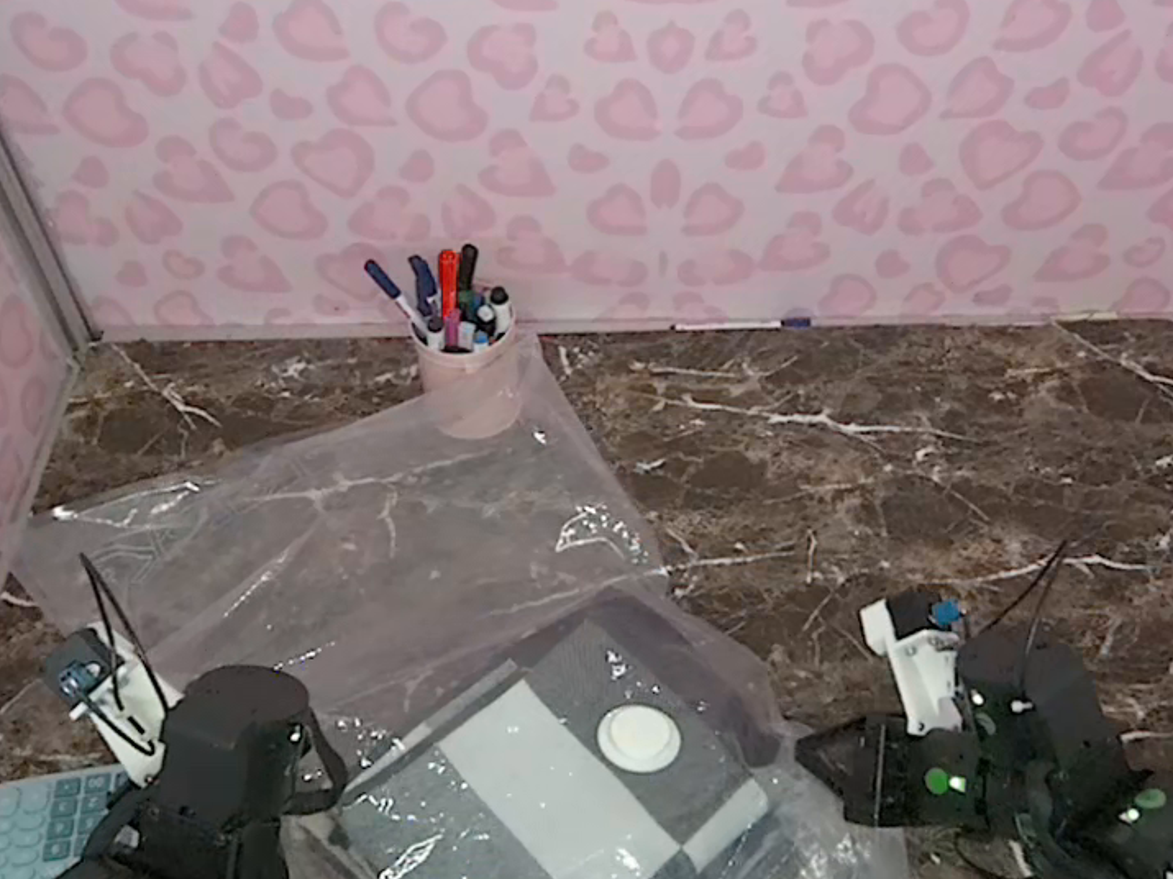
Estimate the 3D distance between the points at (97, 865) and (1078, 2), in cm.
94.6
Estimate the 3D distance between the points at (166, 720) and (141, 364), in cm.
71.2
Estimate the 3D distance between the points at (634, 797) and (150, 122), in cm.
72.6
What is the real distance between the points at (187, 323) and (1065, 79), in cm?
88.0
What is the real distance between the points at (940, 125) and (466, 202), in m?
0.440
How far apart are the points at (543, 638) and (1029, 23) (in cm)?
64.9
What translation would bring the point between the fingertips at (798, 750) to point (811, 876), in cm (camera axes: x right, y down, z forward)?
0.8, 8.4, -0.6
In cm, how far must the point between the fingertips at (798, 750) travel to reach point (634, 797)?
12.1
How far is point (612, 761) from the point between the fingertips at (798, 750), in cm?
13.4
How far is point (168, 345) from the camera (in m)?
1.234
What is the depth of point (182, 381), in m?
1.206
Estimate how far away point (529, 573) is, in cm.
105.4
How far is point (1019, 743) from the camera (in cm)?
65.2
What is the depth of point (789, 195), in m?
1.155
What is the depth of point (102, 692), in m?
0.661
